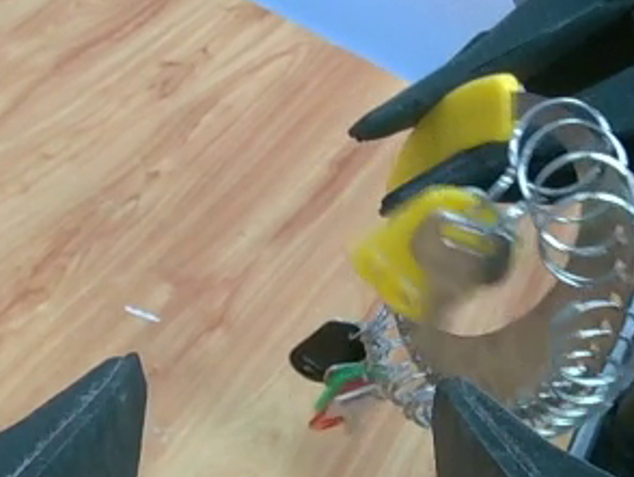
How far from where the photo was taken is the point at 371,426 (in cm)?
55.8

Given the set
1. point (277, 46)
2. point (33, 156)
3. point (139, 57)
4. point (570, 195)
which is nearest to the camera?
point (570, 195)

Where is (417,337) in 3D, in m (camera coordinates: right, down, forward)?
(0.028, 0.028, 0.234)

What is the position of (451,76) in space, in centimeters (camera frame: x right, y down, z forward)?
(3.8, -4.6, 24.3)

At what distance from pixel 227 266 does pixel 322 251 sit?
0.253ft

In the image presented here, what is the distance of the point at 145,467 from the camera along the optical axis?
503 millimetres

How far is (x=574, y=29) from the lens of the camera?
0.239 metres

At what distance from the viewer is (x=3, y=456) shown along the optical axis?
9.4 cm

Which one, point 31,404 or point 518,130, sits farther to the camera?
point 31,404

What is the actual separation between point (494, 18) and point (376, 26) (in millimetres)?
125

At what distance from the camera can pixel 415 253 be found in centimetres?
21.7

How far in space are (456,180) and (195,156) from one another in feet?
1.551

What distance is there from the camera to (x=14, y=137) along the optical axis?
65.9cm

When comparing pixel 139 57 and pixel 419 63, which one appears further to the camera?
pixel 419 63

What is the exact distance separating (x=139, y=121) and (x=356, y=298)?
239mm

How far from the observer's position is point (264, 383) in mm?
561

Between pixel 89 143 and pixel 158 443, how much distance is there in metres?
0.270

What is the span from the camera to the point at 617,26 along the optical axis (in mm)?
254

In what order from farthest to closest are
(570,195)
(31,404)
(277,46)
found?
(277,46) → (31,404) → (570,195)

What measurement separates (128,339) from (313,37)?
15.75 inches

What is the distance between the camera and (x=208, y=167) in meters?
0.684

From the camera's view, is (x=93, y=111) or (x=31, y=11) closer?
(x=93, y=111)

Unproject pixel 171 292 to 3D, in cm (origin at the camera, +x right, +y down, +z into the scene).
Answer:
(-10.3, 3.9, 59.4)
